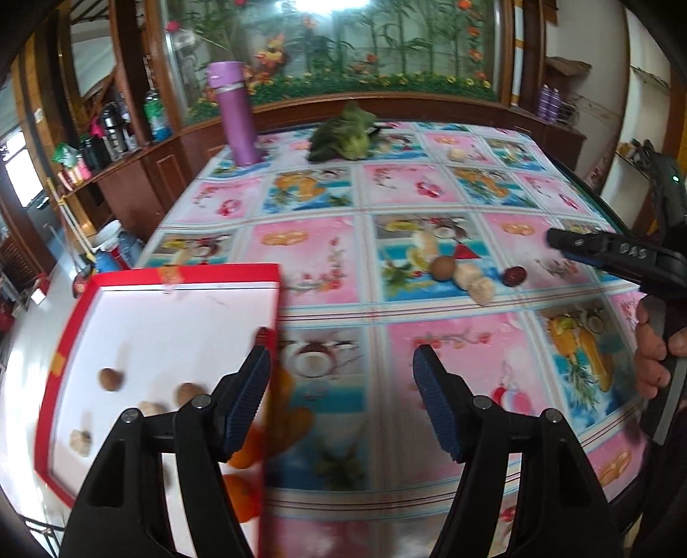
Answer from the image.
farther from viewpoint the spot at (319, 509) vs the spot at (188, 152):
The spot at (188, 152).
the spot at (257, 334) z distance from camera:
193 millimeters.
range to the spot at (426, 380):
93 millimeters.
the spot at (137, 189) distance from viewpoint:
1072 millimeters.
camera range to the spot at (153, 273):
223 millimeters.
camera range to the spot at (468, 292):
221 millimeters.
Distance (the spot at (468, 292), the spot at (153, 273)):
310 millimeters.
